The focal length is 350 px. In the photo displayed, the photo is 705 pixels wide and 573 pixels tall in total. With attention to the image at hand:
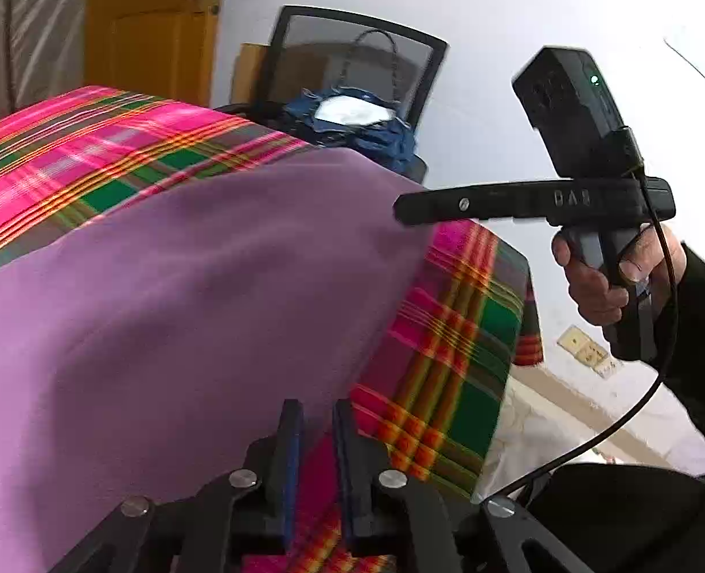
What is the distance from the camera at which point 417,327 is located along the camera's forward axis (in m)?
0.19

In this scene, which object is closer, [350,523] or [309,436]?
[350,523]

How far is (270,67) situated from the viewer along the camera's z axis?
2.500 feet

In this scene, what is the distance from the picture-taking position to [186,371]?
125 mm

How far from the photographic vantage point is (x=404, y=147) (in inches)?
26.12

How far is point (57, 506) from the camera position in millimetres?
70

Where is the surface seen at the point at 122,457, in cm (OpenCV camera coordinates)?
(-8.1, 6.0, 9.4)

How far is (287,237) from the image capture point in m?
0.20

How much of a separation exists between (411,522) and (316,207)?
204 millimetres

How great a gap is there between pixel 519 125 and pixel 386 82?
1.154 feet

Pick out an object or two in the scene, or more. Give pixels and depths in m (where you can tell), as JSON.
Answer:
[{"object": "wooden door", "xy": [151, 12]}, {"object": "purple cloth", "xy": [123, 317], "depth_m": 0.127}, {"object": "blue bag", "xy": [363, 127], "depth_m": 0.645}, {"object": "black office chair", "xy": [362, 52], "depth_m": 0.701}]

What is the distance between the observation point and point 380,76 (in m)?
0.71

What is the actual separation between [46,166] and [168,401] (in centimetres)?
28.9

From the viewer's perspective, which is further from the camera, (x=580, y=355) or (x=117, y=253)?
(x=580, y=355)

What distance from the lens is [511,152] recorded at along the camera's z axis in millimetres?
810

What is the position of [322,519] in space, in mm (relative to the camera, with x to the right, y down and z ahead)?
(-9, 85, 108)

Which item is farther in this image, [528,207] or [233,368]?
[528,207]

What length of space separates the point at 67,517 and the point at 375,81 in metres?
0.87
